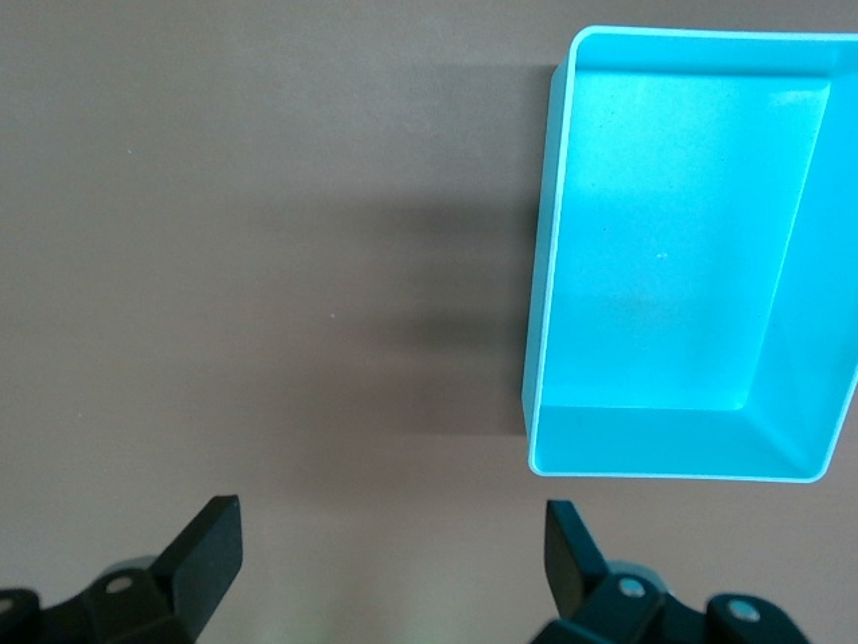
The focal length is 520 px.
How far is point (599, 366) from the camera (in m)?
0.494
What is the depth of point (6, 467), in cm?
53.8
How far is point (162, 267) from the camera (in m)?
0.467
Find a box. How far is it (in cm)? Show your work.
Position in the image: (550, 269)
Endpoints: (687, 477), (700, 31)
Size in the image = √((700 − 687)² + (477 − 31)²) = 446 px
Physical size ≈ 32.3 cm
Depth = focal length × physical size ÷ size in the image = 520 × 32.3 ÷ 446 = 37.7 cm
